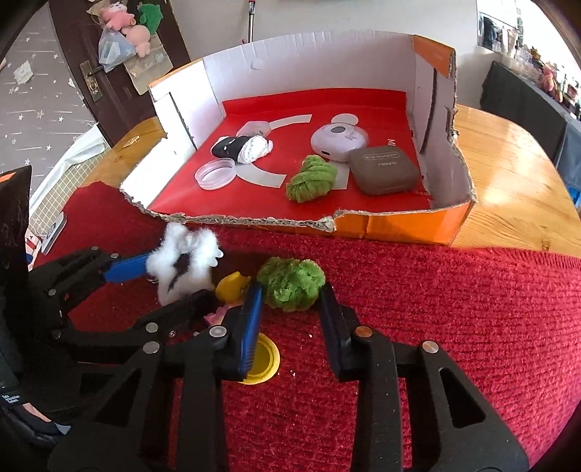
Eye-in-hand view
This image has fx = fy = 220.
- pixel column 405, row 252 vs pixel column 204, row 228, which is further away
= pixel column 204, row 228
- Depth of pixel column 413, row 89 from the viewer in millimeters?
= 194
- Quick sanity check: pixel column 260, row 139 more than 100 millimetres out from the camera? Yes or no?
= yes
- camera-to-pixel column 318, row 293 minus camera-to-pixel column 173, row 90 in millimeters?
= -94
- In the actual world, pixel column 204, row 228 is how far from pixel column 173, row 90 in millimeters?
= 192
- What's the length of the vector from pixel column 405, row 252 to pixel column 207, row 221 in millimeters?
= 111
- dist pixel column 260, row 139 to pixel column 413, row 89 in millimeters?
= 191
